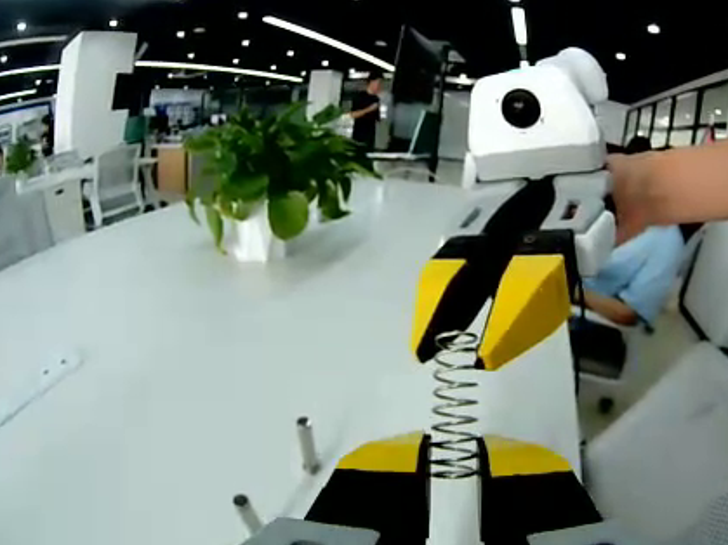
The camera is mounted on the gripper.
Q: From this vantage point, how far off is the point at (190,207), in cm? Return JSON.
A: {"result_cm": 71.7}
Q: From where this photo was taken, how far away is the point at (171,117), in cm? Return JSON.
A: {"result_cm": 535.7}
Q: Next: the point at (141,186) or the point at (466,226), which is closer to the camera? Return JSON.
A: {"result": "point at (466,226)"}
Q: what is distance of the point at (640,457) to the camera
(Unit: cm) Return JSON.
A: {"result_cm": 20.8}
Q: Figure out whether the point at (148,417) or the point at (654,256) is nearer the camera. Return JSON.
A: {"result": "point at (148,417)"}
